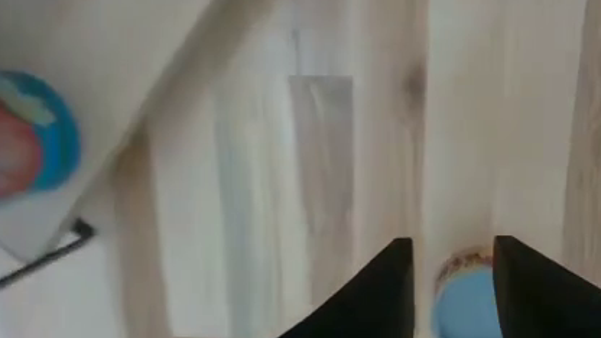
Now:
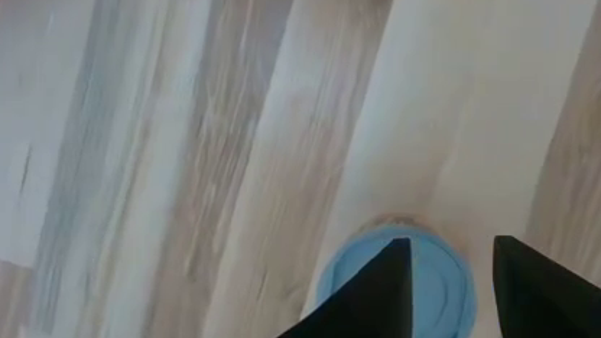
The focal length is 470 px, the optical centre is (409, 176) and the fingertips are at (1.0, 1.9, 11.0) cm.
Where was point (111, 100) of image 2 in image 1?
[248, 220]
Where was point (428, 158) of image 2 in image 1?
[479, 207]
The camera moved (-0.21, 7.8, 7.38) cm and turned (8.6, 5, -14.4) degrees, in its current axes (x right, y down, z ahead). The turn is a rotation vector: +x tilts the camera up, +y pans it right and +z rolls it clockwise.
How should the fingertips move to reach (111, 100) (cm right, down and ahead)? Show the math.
Match in image 1: (248, 220)
Lens distortion: small
Corrected for the turn = (248, 220) rotated by (-8.6, -5, 14.4) degrees = (182, 245)
Disparity in y = 245 - 100 = 145 px
Pixels from centre = 245 - 176 = 69 px
Depth = (focal length * move down - pixels from centre * move ahead) / disparity = (470 * 7.8 - 69 * 7.38) / 145 = (3666 - 509.22) / 145 = 3156.78 / 145 = 21.8 cm
Right of the camera ~ -14.0 cm
Down from the camera ~ -3.6 cm
Offset = (right, down, depth) - fingertips = (-14.0, -3.6, 21.8) - (1.0, 1.9, 11.0) = (-15.0, -5.5, 10.8) cm
Between the fingers? no
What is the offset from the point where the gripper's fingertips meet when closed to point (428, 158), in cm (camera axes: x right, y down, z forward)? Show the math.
Match in image 1: (479, 207)
Lens distortion: small
Corrected for the turn = (479, 207) rotated by (-8.6, -5, 14.4) degrees = (420, 290)
Disparity in y = 290 - 158 = 132 px
Pixels from centre = 290 - 176 = 114 px
Depth = (focal length * move down - pixels from centre * move ahead) / disparity = (470 * 7.8 - 114 * 7.38) / 132 = (3666 - 841.32) / 132 = 2824.68 / 132 = 21.4 cm
Right of the camera = (x - centre x) * depth / focal length = (428 - 409) * 21.4 / 470 = 0.9 cm
Down from the camera = (y - centre y) * depth / focal length = (158 - 176) * 21.4 / 470 = -0.8 cm
Offset = (right, down, depth) - fingertips = (0.9, -0.8, 21.4) - (1.0, 1.9, 11.0) = (-0.1, -2.7, 10.4) cm
Between the fingers? no
